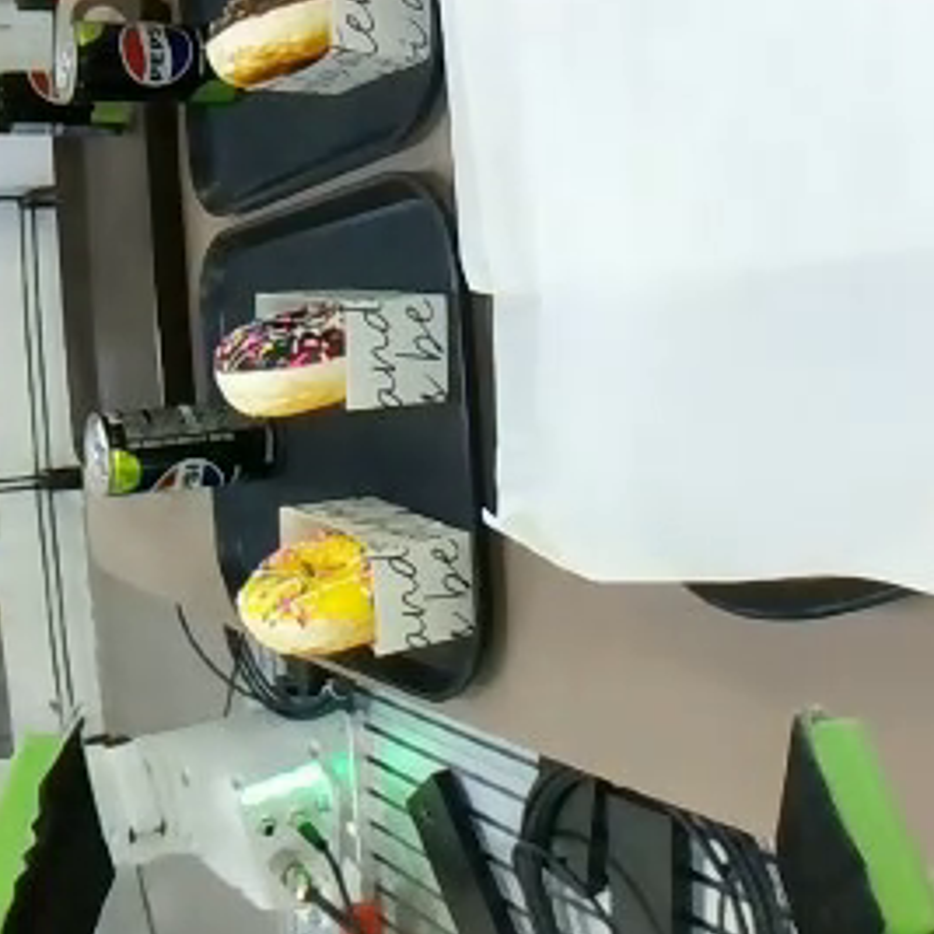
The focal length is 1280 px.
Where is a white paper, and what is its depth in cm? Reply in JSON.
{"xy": [827, 236], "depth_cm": 35.9}
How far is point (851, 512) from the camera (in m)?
0.349
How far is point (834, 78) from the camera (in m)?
0.350
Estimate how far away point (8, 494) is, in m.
3.536
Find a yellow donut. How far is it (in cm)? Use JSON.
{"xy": [306, 603], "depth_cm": 59.0}
